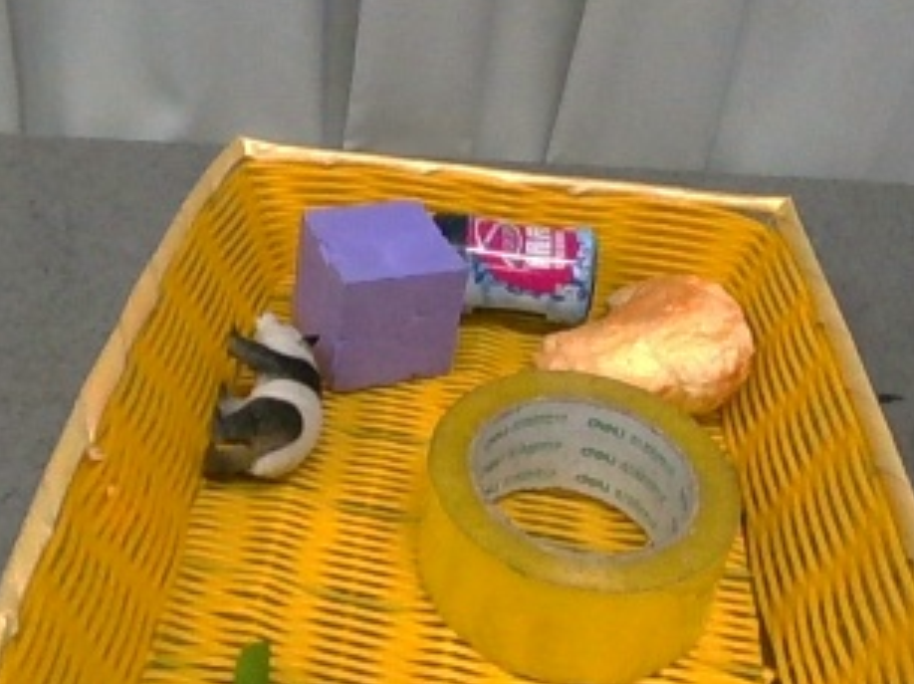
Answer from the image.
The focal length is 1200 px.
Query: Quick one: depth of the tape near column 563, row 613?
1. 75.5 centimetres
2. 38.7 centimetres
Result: 2
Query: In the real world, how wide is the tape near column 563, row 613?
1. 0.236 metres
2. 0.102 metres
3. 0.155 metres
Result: 2
